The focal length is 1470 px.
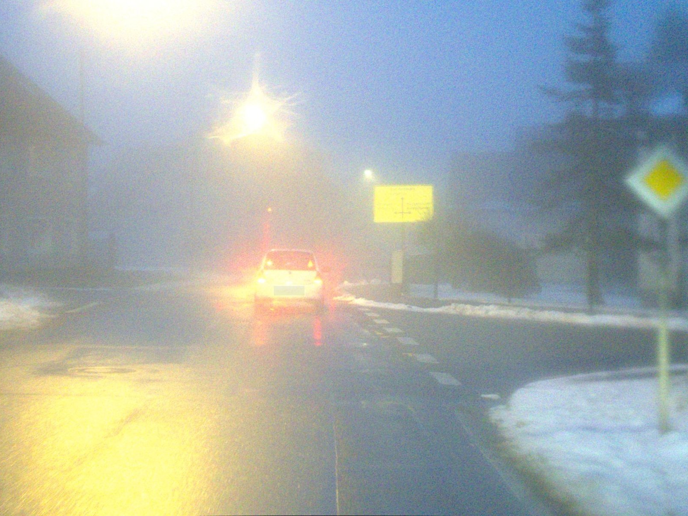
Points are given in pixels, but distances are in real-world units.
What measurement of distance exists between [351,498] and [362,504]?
194 mm

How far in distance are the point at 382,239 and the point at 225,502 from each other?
5989 centimetres

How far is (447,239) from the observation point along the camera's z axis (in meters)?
68.0

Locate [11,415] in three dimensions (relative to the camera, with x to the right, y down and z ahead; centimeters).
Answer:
(-289, 136, 1276)

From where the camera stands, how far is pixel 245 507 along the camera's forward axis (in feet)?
27.5

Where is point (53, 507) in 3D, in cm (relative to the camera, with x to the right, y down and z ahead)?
(-168, 144, 851)

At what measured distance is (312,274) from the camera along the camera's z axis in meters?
32.6

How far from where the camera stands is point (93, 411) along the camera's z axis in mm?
13111

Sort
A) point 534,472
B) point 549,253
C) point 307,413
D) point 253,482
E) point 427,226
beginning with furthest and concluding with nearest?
point 427,226 > point 307,413 > point 549,253 > point 534,472 > point 253,482

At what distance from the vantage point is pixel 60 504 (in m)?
8.54

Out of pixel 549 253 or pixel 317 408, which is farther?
pixel 317 408

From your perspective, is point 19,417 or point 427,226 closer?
point 19,417

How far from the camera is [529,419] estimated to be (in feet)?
43.2

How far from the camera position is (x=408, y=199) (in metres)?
68.2

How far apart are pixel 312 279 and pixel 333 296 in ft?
1.94

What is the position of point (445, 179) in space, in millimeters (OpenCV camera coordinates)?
(4683, -3570, 67811)

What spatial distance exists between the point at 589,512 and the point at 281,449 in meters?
3.14

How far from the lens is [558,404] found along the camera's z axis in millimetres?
14006

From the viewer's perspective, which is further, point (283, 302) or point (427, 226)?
point (427, 226)

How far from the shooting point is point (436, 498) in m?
8.80

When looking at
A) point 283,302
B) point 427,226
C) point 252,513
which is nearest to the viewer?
point 252,513

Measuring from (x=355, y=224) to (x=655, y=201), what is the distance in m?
57.7

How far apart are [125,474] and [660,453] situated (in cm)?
368
